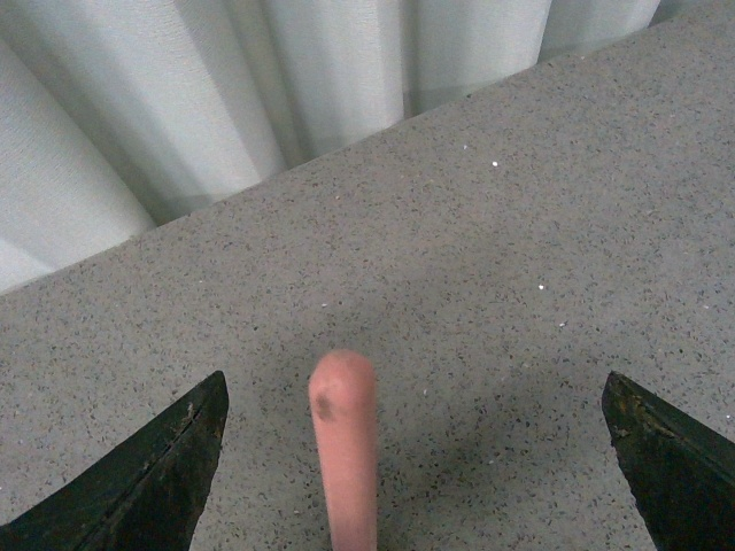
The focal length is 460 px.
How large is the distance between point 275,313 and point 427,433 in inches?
4.73

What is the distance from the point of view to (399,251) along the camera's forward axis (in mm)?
308

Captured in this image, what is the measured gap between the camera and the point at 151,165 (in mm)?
329

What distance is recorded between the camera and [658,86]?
1.164 ft

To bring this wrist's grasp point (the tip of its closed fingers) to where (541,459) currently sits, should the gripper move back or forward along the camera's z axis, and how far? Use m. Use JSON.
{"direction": "forward", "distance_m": 0.141}

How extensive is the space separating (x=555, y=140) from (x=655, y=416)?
0.988 ft

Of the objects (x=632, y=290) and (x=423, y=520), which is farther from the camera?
(x=632, y=290)

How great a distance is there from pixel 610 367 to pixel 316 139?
27.8 cm

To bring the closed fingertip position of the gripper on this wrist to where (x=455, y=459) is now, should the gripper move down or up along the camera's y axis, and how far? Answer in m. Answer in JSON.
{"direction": "down", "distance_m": 0.074}

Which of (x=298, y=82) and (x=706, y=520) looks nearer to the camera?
(x=706, y=520)

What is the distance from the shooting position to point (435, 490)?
239mm

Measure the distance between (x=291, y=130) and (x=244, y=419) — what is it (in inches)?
8.84

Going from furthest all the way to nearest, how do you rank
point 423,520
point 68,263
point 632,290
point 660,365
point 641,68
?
1. point 641,68
2. point 68,263
3. point 632,290
4. point 660,365
5. point 423,520

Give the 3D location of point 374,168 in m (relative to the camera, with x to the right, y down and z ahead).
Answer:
(0.005, -0.085, 0.344)

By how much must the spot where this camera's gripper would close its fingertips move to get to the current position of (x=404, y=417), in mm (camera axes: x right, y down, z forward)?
(13, 54, 157)

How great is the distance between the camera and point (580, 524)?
0.23 metres

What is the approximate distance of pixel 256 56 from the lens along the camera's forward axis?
30.7cm

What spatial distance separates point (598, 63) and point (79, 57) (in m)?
0.37

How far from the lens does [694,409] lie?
0.805 feet

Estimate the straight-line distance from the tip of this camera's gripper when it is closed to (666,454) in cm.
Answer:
5.0

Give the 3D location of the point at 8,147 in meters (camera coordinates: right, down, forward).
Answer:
(-0.197, -0.073, 0.249)

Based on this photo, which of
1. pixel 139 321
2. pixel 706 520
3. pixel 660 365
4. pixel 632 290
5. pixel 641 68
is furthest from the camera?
pixel 641 68

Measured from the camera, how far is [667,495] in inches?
3.15

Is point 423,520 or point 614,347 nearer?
point 423,520

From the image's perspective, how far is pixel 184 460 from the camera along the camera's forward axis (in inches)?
3.15

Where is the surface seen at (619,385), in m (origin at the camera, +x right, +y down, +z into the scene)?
(0.052, 0.022, 0.094)

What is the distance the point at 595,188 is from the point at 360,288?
17.9 centimetres
